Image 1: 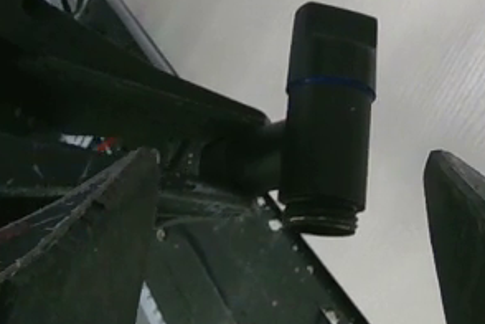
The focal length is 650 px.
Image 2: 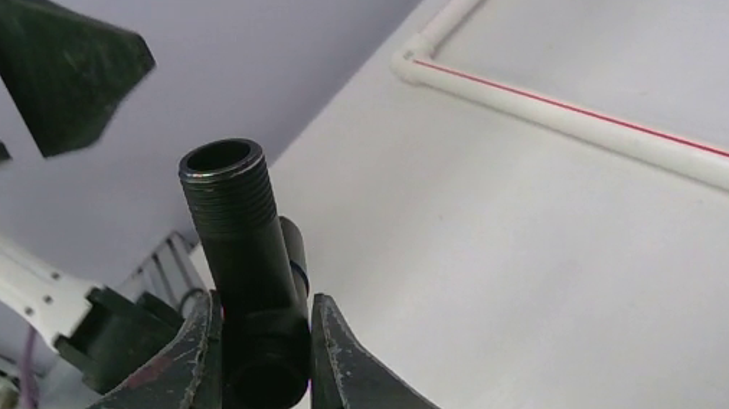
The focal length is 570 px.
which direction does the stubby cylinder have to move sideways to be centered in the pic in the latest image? Right.
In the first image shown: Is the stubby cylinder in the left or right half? Right.
